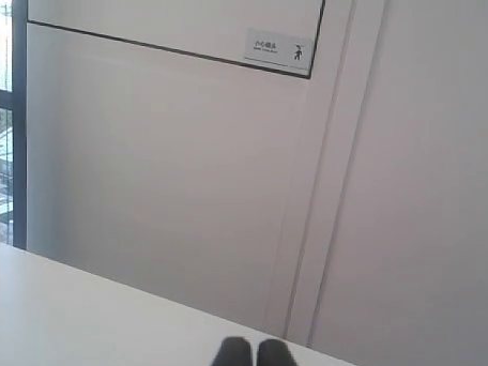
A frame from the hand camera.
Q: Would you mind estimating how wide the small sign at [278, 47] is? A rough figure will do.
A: 0.07 meters
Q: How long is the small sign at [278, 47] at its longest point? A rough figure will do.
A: 0.16 meters
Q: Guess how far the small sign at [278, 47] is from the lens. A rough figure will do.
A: 1.19 meters
